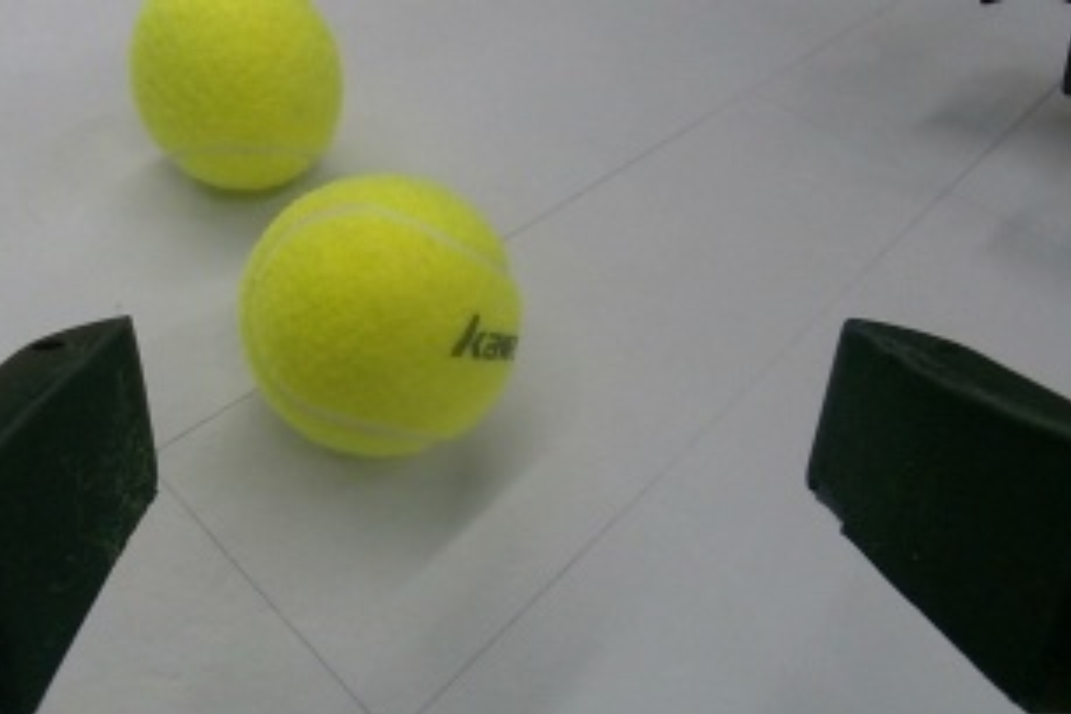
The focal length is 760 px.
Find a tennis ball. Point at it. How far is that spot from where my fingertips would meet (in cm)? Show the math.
Where the fingertips would meet: at (467, 387), depth ≈ 10.8 cm
Tennis ball: at (379, 299), depth ≈ 15.1 cm
Forward = object depth - fingertip depth = 15.1 - 10.8 = 4.3 cm
Right of the fingertips ≈ -1.5 cm
Down from the fingertips ≈ -1.9 cm
Straight-line distance = √(forward² + right² + down²) = √(4.3² + (-1.5)² + (-1.9)²) = 4.9 cm
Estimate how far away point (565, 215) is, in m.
0.270
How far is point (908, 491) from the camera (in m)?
0.081
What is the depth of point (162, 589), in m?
0.168
